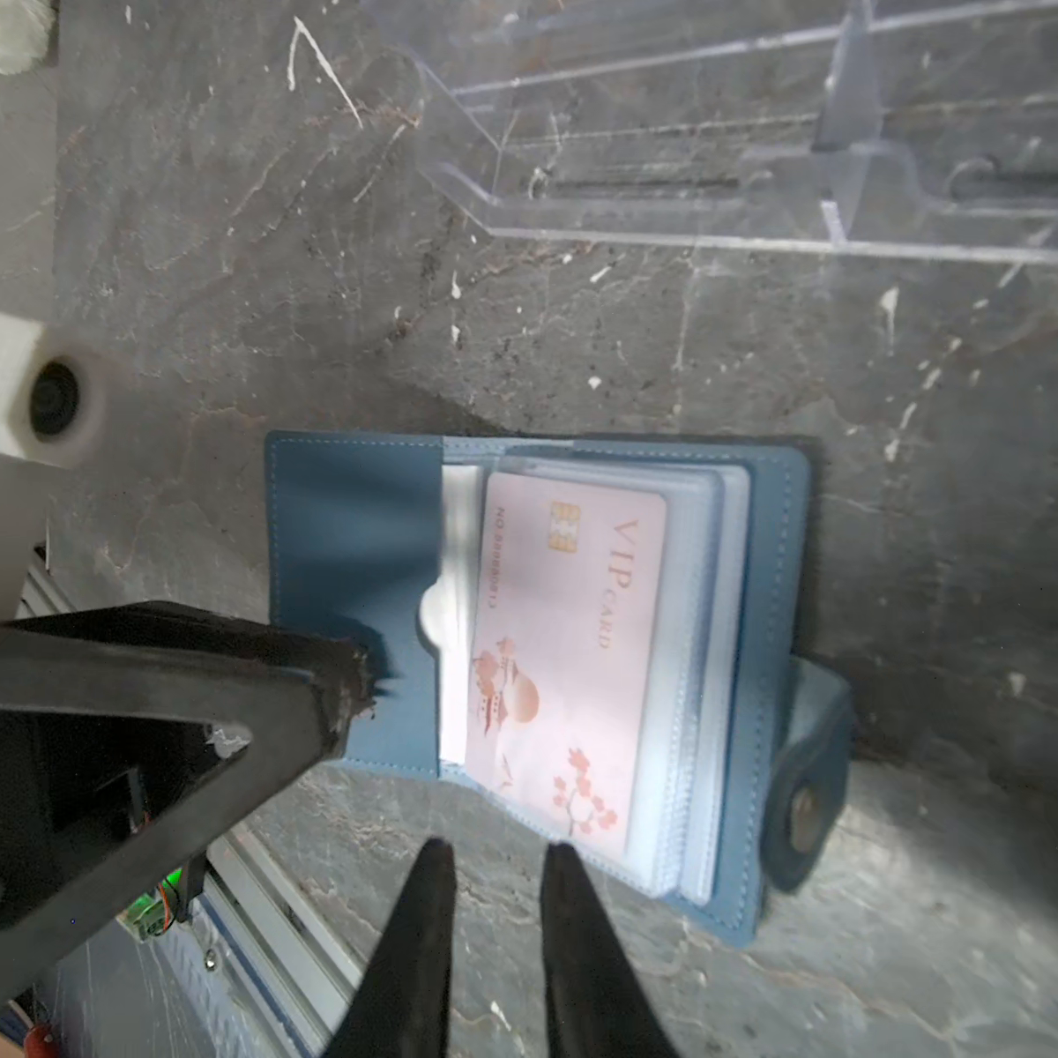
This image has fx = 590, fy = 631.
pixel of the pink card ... (x=569, y=642)
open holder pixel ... (x=348, y=532)
